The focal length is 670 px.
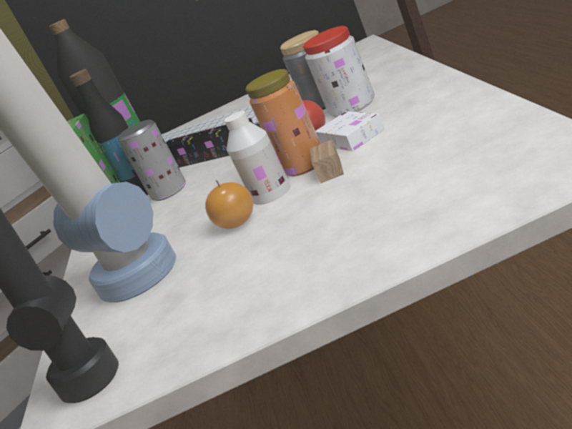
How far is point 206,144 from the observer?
1181mm

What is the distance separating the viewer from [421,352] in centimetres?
157.6

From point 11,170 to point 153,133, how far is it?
0.999 metres

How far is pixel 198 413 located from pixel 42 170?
1093 millimetres

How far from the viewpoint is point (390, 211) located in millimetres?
766

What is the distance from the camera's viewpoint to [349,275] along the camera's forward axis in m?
0.685

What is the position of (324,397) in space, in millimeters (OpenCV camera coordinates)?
(91, 430, 1578)

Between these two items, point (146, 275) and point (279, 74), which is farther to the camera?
point (279, 74)

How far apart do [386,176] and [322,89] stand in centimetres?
29.8

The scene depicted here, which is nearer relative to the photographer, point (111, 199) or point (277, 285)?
point (277, 285)

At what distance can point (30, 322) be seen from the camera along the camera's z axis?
25.46 inches

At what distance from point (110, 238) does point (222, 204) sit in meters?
0.148

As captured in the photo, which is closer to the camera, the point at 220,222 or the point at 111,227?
the point at 111,227

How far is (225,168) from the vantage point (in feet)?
3.704

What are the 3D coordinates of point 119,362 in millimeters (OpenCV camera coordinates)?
(-179, 159, 725)

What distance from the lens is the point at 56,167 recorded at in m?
0.783

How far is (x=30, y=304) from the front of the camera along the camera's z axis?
2.107 feet
